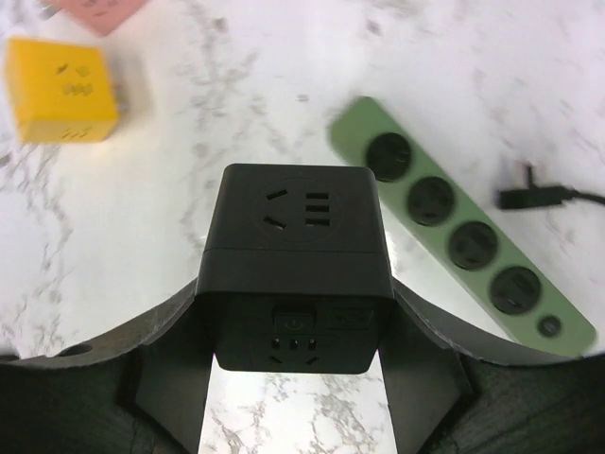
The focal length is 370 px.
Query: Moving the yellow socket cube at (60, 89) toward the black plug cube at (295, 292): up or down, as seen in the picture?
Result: down
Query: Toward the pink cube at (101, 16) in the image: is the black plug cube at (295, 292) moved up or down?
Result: up
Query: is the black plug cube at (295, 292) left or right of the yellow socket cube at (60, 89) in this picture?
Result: right
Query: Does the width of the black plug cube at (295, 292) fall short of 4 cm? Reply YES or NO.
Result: NO
